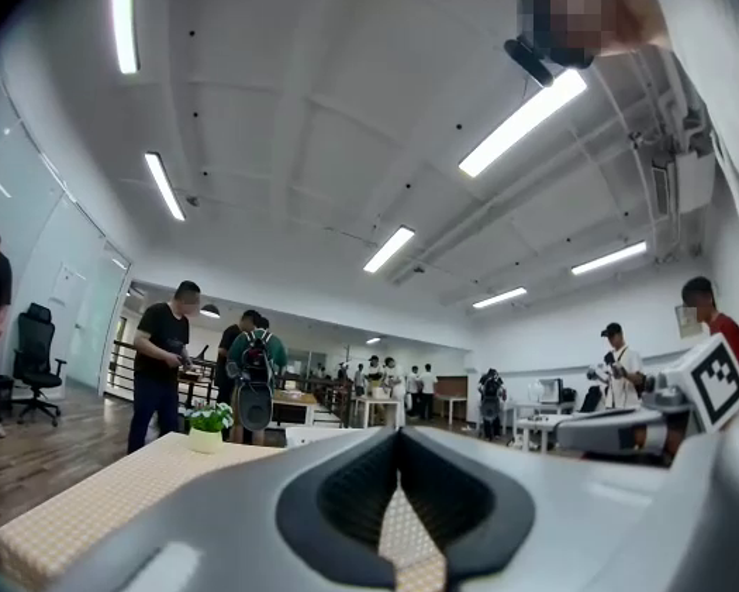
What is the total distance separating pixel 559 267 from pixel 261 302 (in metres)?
5.481

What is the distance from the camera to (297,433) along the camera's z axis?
38.9cm

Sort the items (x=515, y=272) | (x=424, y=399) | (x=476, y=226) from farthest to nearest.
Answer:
(x=424, y=399)
(x=515, y=272)
(x=476, y=226)

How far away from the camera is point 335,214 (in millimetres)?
3421

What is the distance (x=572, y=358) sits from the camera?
298.4 cm

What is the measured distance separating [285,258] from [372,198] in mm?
2044

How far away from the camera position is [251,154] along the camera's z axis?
2.442m

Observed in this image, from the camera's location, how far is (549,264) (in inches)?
120.92

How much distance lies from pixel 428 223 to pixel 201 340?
6.433 meters

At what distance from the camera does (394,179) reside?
8.669ft

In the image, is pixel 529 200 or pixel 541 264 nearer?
pixel 529 200

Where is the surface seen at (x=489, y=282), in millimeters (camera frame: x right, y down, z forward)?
(2504, -323, 4065)

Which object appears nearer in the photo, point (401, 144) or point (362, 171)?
point (401, 144)

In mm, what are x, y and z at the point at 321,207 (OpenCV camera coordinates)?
(-775, -1417, 3314)

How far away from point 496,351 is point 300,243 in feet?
16.682

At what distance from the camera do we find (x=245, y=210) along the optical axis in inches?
133.58

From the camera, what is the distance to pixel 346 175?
2.721 meters

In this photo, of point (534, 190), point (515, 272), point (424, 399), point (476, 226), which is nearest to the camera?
point (534, 190)

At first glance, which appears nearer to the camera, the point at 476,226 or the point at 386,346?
the point at 476,226

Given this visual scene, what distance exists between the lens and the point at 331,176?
2.772 meters

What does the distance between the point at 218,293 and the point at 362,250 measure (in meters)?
2.707

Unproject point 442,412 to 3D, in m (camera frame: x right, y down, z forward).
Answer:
(1.995, 3.200, 5.093)

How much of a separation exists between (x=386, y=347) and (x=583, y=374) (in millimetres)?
4469
